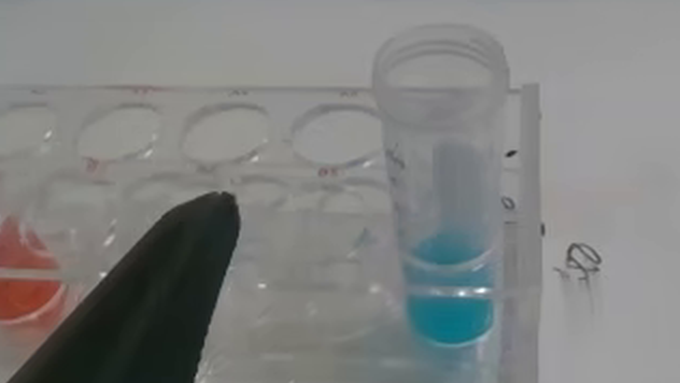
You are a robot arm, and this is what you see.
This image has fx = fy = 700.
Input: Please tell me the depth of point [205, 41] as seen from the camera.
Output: The range from the camera to point [205, 41] is 15.9 inches.
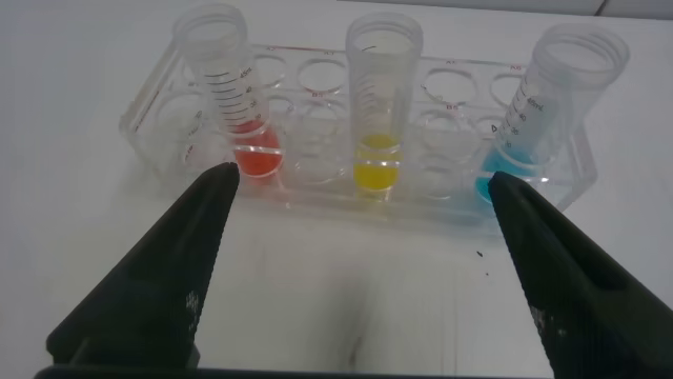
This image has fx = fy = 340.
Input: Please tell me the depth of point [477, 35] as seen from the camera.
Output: The range from the camera to point [477, 35] is 12.8 inches.
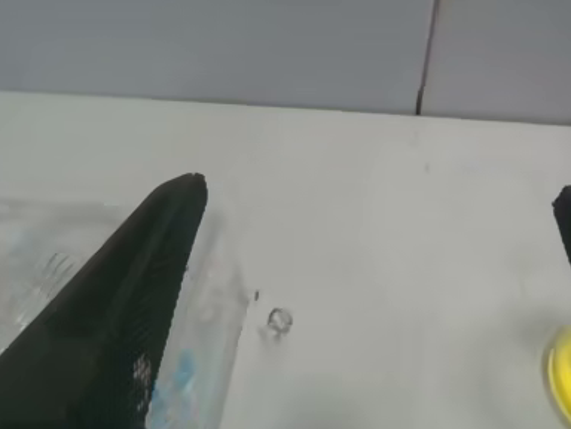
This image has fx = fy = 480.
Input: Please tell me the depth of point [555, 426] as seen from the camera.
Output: The range from the camera to point [555, 426] is 8.5 inches.
